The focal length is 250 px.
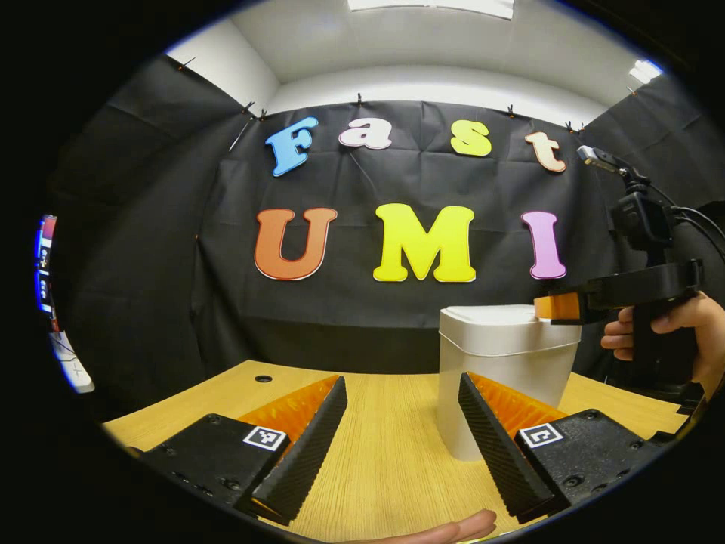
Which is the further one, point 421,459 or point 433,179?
point 433,179

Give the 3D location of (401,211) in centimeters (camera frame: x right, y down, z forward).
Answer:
(12.3, -22.9, 76.8)

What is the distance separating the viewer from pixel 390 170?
808 mm

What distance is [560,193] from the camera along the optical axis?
26.78 inches

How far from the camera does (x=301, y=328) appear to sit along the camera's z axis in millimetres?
709

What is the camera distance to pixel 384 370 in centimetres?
67.4

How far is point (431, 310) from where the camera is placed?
708 millimetres

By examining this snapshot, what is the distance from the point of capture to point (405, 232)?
75.5 cm

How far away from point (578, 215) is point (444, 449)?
998 mm

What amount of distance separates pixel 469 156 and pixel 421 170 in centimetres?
24.0

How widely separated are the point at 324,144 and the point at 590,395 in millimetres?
1282

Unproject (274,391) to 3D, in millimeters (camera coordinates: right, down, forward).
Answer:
(-225, 315, 488)

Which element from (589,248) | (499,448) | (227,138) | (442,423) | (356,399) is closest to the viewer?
(499,448)

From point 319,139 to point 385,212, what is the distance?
1.602 ft

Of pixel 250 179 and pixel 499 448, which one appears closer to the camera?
pixel 499 448

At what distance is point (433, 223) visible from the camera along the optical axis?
762 millimetres

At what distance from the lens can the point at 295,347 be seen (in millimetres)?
699

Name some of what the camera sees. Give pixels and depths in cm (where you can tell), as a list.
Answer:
- white garbage bin [503, 378]: 21.2 cm
- wooden desk [378, 469]
